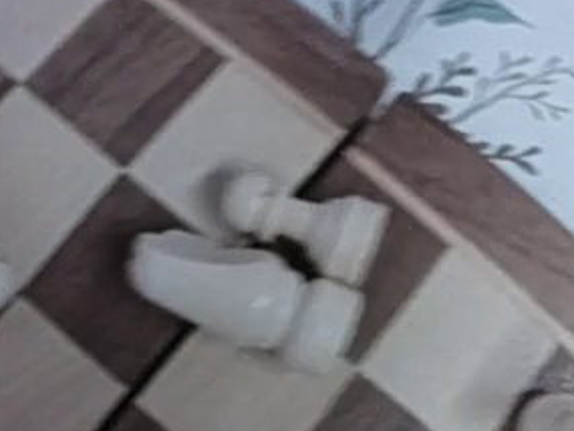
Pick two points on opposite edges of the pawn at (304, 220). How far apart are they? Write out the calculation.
Physical size ≈ 2.9 cm
Opposite edges: (225, 189), (378, 250)
Size in pixels = sqrt((378 - 225)^2 + (250 - 189)^2) = 165 px
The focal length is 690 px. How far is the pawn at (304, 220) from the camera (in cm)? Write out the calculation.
Distance from the camera = focal length * physical size / size in pixels = 690 * 2.9 / 165 = 12.1 cm
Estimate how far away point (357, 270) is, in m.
0.117
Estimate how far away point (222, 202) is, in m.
0.128
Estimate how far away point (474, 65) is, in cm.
16.7
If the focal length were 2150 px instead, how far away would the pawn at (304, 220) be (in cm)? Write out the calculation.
Distance from the camera = focal length * physical size / size in pixels = 2150 * 2.9 / 165 = 37.8 cm
